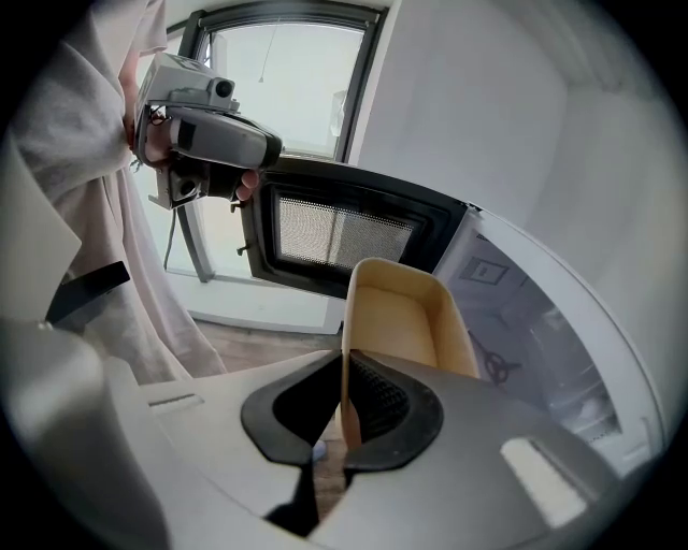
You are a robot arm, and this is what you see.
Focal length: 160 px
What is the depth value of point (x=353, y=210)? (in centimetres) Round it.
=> about 23 cm
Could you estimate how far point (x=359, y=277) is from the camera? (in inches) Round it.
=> about 6 in
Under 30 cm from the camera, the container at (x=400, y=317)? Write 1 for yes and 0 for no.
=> 1
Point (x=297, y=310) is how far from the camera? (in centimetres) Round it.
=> about 100 cm
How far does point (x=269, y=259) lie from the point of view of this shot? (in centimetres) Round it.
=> about 30 cm
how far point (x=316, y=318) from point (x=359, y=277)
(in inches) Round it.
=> about 35 in
